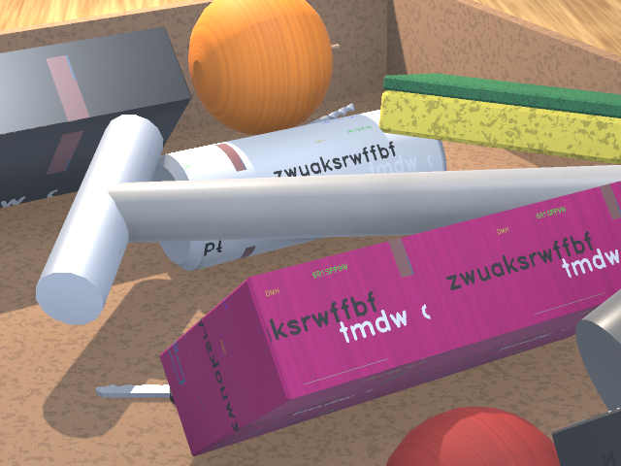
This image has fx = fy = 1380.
- Between the box near x=393, y=316 and the hammer near x=260, y=209, which is nearer the lens?
- the box
- Can you tell how much farther the camera is from point x=500, y=50 than from point x=310, y=421? A rough figure will do. Say it as you would aloud.
- two hundred thirty-one millimetres
- What depth would a depth sensor at the camera report for point x=387, y=348? A rough figure will do. Say it as you would aloud.
- four hundred seventeen millimetres
- Compared with point x=541, y=165, is point x=229, y=170 farther from the camera?
- no
- What's the camera's distance to point x=51, y=328? A rough figure will do. Say it as you would aloud.
- five hundred seventy-one millimetres
- How far from the camera would you say point x=443, y=449 is? A rough figure will do. Say it as you would aloud.
- three hundred eighty-five millimetres
